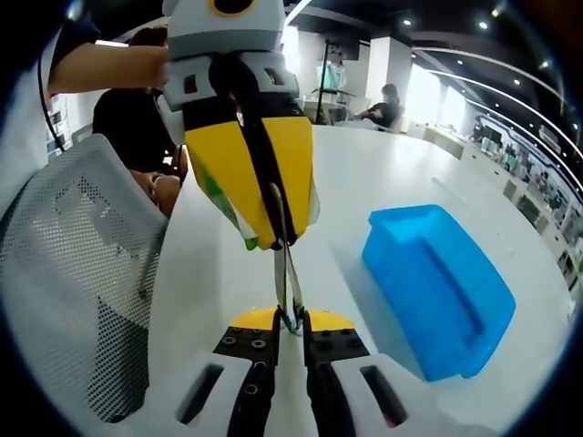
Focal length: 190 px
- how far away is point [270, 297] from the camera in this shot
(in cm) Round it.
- Roughly 15 centimeters.
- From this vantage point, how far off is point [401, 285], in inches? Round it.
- Estimated at 5 inches.
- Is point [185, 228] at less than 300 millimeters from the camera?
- Yes.
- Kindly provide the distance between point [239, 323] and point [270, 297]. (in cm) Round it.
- Just about 7 centimeters.
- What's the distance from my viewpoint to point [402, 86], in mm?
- The camera is 2836 millimeters from point [402, 86].
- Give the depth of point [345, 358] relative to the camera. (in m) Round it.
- Maybe 0.06 meters.
